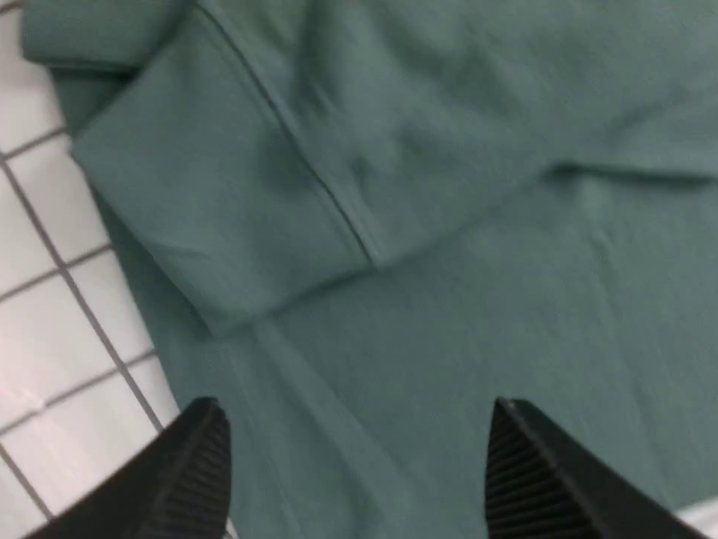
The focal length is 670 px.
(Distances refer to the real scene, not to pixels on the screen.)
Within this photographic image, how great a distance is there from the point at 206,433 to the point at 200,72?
0.143 metres

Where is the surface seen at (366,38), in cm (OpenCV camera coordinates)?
(0.2, -7.2, 21.3)

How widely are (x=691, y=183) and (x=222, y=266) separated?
0.159 metres

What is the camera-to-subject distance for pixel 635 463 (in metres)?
0.246

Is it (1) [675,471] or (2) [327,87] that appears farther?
(1) [675,471]

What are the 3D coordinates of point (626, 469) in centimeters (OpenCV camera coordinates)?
(9.7, 7.3, 24.7)

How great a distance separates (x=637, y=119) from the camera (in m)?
0.224

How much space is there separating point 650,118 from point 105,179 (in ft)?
0.580

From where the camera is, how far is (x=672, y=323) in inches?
9.36

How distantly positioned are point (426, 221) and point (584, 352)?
7.3cm

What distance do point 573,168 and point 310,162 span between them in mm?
87

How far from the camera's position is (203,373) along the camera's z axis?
22.7 cm

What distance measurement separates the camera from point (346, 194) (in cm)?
22.1

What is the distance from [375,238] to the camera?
0.223 m

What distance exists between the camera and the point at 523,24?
0.215m

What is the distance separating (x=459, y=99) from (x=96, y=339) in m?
0.143

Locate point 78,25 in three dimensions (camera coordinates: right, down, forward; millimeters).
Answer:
(-85, -74, 206)

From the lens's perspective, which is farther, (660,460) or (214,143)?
(660,460)

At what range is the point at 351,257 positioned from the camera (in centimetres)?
22.4

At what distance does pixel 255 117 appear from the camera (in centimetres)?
21.4
